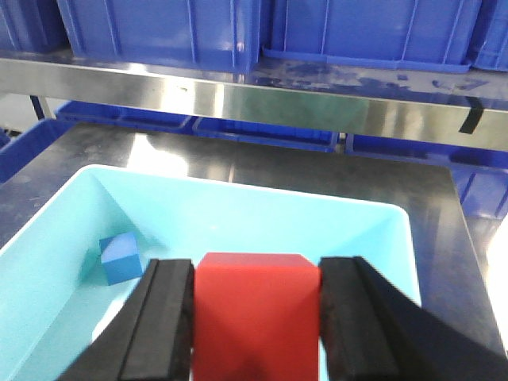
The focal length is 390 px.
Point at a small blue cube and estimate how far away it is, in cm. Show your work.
Position in the image: (121, 259)
Edges: (114, 235), (126, 279)
Apparent span = sqrt((126 - 114)^2 + (279 - 235)^2) = 46 px
Real span: about 4.6 cm
Distance from the camera = focal length * real span / apparent span = 390 * 4.6 / 46 = 39.0 cm
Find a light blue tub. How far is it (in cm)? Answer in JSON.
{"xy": [59, 302], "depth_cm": 37.4}
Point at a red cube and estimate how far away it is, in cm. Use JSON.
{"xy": [256, 301], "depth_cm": 10.4}
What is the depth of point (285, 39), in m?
0.69
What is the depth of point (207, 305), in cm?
10.3
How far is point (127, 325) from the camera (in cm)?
8.1
